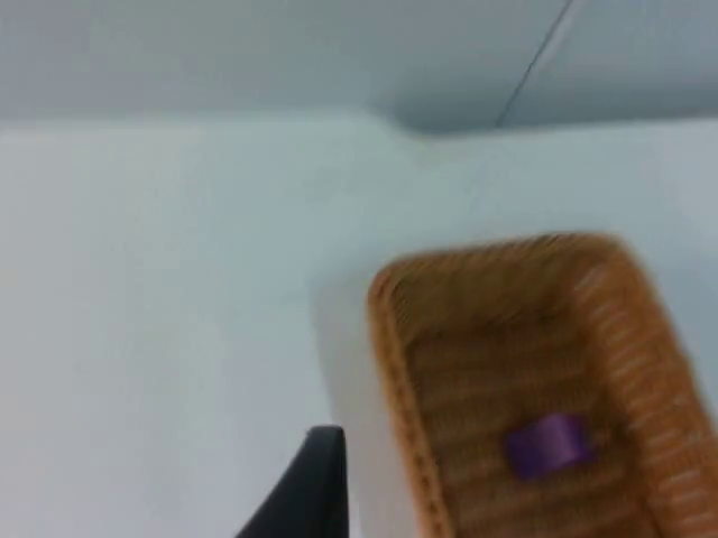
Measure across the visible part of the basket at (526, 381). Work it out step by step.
True size ≈ 20.4 cm
Edge pixels: (385, 385), (696, 385)
Apparent size = 696 - 385 = 311 px
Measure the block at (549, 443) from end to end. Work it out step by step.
True size ≈ 5.4 cm
Edge pixels: (509, 459), (585, 430)
Apparent size = √((585 - 509)² + (459 - 430)²) = 81 px
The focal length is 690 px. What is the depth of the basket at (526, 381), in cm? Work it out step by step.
Depth = focal length × true size / apparent size = 690 × 20.4 / 311 = 45.3 cm
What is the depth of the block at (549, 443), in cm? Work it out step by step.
Depth = focal length × true size / apparent size = 690 × 5.4 / 81 = 46.0 cm
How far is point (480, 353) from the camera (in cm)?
48.6
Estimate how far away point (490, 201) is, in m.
0.550
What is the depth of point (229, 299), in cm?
47.1
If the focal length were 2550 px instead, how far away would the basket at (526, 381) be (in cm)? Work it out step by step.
Depth = focal length × true size / apparent size = 2550 × 20.4 / 311 = 167.3 cm
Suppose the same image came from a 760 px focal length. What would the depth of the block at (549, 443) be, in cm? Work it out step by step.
Depth = focal length × true size / apparent size = 760 × 5.4 / 81 = 50.7 cm
